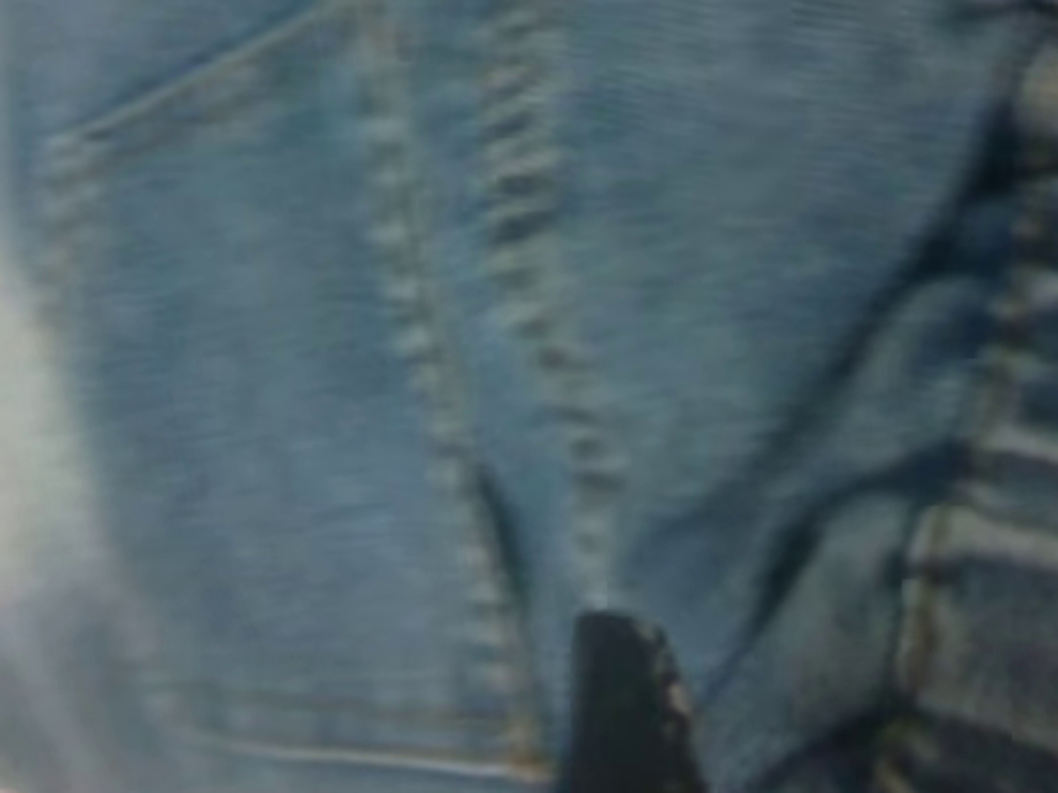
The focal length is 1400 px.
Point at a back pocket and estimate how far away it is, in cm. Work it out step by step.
Location: (297, 527)
Edges: (199, 69), (346, 750)
Span in pixels = √((346 − 199)² + (750 − 69)²) = 697 px
Real span ≈ 11.7 cm
Distance = focal length × real span ÷ span in pixels = 1400 × 11.7 ÷ 697 = 23.5 cm
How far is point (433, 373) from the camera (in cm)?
20.1
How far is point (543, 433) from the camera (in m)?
0.19
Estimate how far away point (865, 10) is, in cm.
14.4
